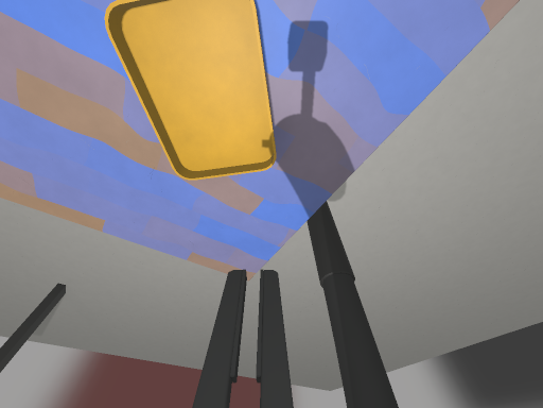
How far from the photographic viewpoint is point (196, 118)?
307 millimetres

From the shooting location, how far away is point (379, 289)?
218.7 cm

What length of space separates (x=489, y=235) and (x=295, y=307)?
191.3 cm

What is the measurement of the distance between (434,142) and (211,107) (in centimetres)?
142.0

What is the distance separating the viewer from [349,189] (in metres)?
1.425

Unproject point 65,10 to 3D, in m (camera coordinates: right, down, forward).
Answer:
(-0.235, -0.221, 0.237)

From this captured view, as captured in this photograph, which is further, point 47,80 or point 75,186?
point 75,186

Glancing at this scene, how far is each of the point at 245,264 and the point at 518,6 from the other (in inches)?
59.66

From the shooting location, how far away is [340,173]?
36.8 centimetres

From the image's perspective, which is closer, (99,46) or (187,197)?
(99,46)

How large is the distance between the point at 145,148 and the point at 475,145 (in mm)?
1702

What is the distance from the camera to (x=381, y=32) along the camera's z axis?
25.1 cm

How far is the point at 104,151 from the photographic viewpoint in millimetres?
340

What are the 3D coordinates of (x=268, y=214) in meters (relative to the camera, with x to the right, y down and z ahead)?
(-0.005, 0.020, 0.423)

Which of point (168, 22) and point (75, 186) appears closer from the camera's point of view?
point (168, 22)

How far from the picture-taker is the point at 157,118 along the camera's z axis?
0.298 metres

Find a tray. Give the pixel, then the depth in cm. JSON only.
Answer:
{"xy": [198, 81], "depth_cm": 27.8}

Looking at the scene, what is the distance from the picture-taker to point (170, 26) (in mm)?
244
